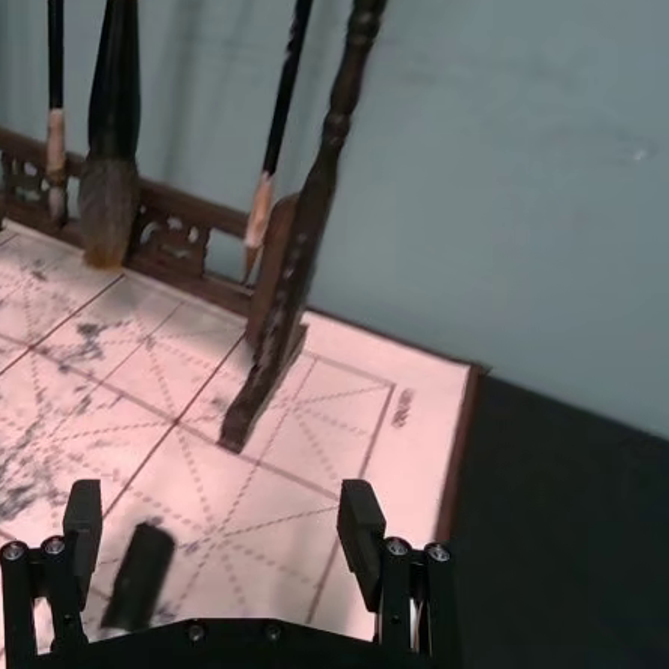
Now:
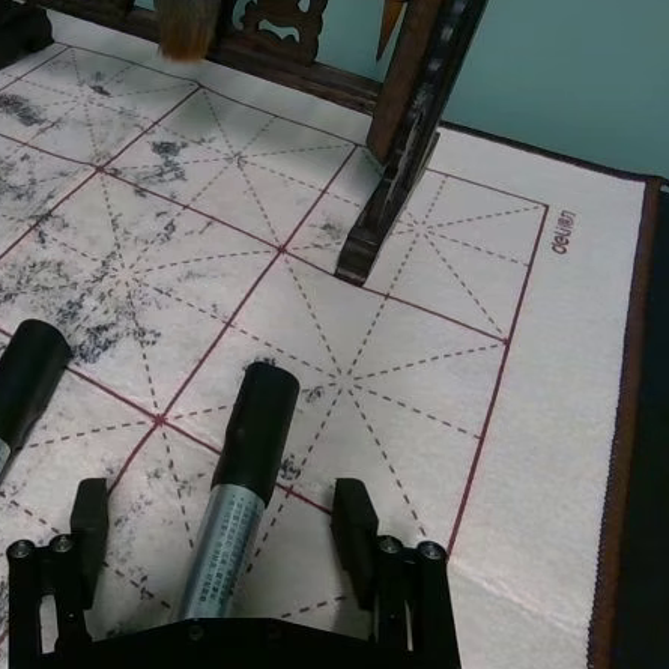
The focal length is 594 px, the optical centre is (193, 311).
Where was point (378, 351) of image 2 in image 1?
[246, 510]
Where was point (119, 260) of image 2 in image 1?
[41, 429]
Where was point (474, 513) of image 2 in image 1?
hidden
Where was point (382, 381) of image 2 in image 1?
[247, 537]
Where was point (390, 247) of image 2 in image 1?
[265, 420]
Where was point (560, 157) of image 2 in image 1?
[406, 343]
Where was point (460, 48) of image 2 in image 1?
[301, 280]
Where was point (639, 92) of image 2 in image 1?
[456, 299]
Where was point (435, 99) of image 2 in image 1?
[287, 315]
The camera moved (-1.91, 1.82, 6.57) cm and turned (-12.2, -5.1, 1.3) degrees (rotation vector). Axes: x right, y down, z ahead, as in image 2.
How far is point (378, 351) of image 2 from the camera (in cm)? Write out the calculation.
Match in image 1: (246, 510)
Lens distortion: small
Without the rotation = (246, 510) rotated by (12.2, 5.1, -1.3) degrees = (299, 376)
Shift in x = 299 - 378 = -79 px
Pixels from centre = 299 - 193 = 106 px
Depth = (focal length * move right - pixels from centre * move ahead) / shift = (594 * (-1.91) - 106 * 6.57) / (-79) = (-1134.54 - 696.42) / (-79) = -1830.96 / (-79) = 23.2 cm
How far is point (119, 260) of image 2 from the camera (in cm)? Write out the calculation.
Match in image 1: (41, 429)
Lens distortion: small
Without the rotation = (41, 429) rotated by (12.2, 5.1, -1.3) degrees = (100, 303)
Shift in y = 303 - 260 = 43 px
Pixels from centre = 303 - 311 = -8 px
Depth = (focal length * move down - pixels from centre * move ahead) / shift = (594 * 1.82 - (-8) * 6.57) / 43 = (1081.08 - (-52.56)) / 43 = 1133.64 / 43 = 26.4 cm
